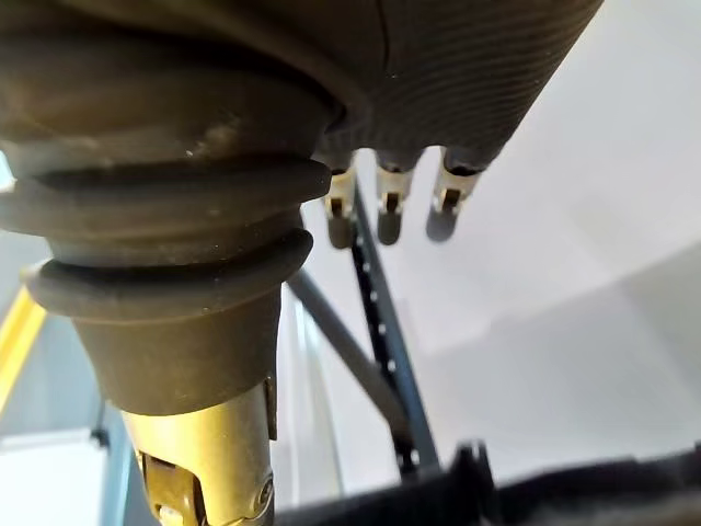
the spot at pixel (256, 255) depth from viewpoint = 6.2 cm.
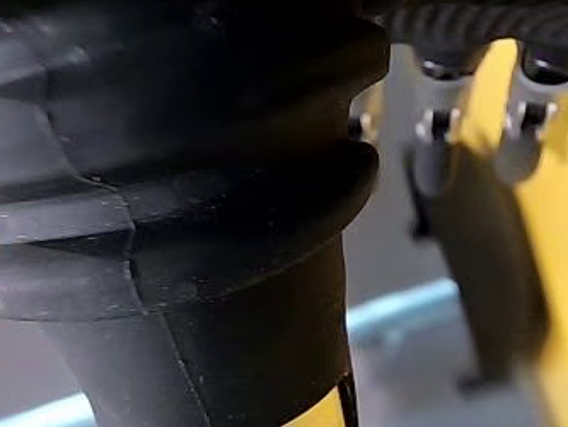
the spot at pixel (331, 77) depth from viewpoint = 6.4 cm.
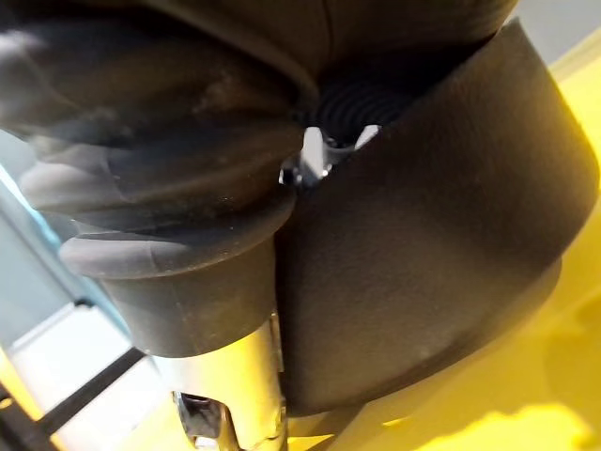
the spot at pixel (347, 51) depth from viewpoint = 6.0 cm.
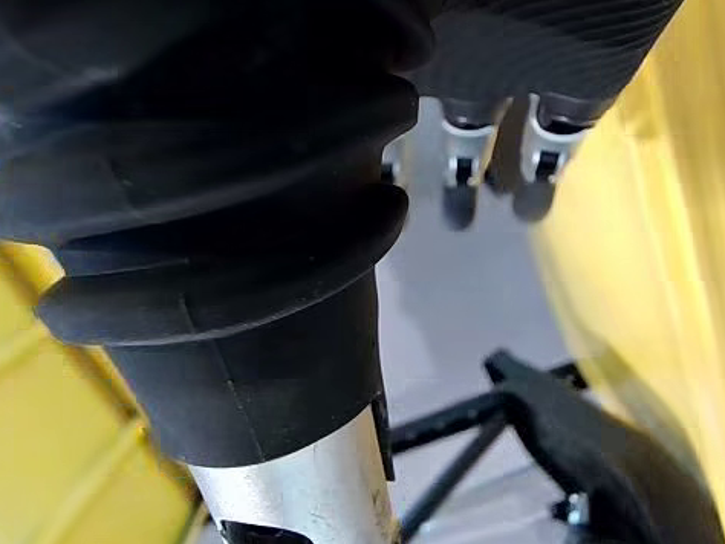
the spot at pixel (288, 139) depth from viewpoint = 5.7 cm.
